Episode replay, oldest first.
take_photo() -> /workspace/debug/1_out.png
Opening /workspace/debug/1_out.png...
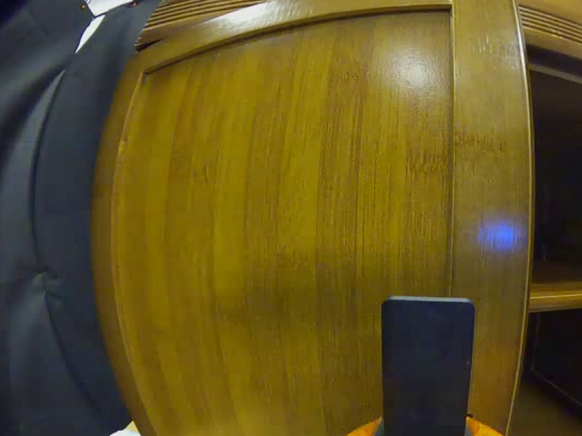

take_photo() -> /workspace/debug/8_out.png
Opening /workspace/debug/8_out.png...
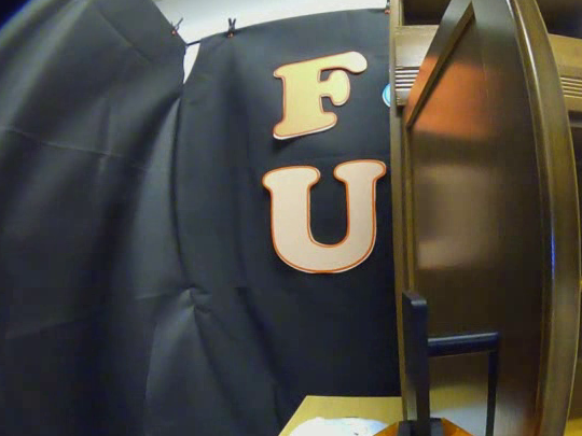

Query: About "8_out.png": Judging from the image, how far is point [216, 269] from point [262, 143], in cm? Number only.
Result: 43.0
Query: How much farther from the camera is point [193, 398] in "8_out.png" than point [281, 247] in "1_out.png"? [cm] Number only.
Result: 67.1
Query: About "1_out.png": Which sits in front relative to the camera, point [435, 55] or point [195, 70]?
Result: point [435, 55]
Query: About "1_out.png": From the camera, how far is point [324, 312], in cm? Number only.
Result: 15.0
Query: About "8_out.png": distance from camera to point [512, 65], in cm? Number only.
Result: 11.7
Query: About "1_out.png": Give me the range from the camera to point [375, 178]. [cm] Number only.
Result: 14.5
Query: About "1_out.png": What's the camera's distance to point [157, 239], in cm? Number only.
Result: 18.5
